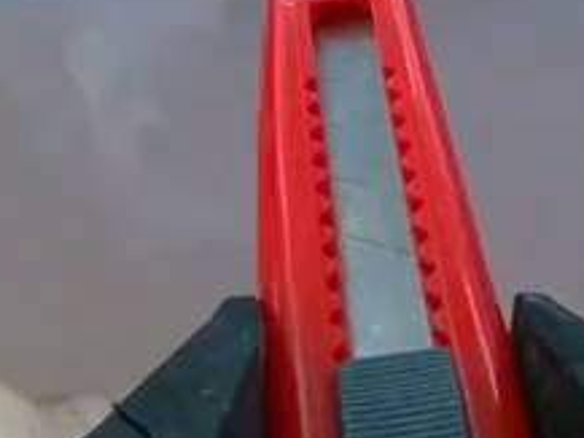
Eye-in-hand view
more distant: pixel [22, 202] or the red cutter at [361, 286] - Pixel [22, 202]
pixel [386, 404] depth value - 0.088 m
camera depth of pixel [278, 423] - 0.092 m
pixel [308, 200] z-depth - 0.108 m
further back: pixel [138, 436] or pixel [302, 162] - Pixel [302, 162]
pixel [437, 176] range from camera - 0.109 m
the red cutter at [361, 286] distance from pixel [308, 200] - 0.014 m
